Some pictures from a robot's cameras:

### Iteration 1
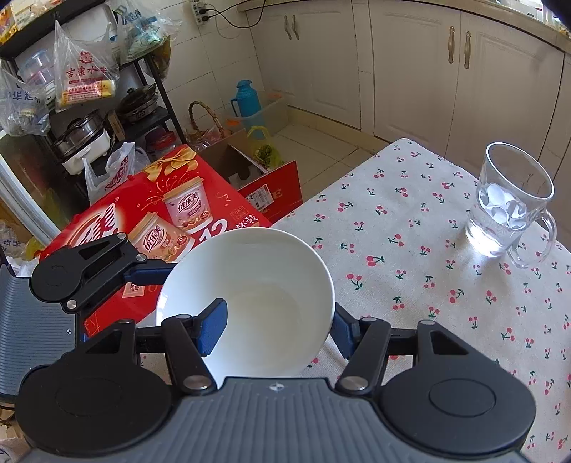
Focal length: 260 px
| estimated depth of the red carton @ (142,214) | 16 inches. |
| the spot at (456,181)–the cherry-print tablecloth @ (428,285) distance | 7 inches. |
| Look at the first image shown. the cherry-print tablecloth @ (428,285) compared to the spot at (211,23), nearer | The cherry-print tablecloth @ (428,285). |
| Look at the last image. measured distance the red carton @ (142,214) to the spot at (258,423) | 17 inches. |

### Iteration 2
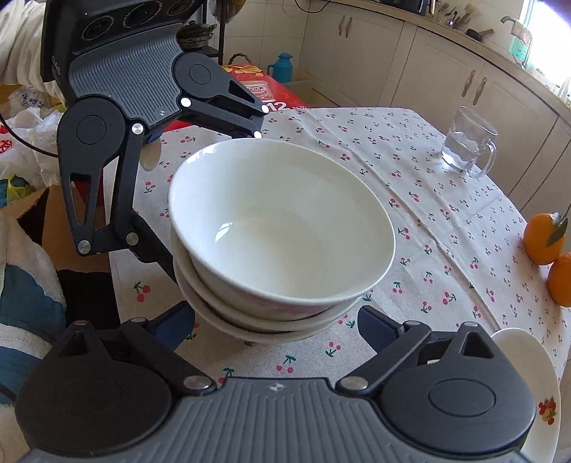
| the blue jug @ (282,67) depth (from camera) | 54 inches. |
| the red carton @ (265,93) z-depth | 18 inches. |
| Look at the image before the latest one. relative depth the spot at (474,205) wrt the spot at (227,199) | -6 inches. |
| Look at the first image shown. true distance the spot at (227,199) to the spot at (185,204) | 3 inches. |
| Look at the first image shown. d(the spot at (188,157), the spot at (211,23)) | 49 inches. |
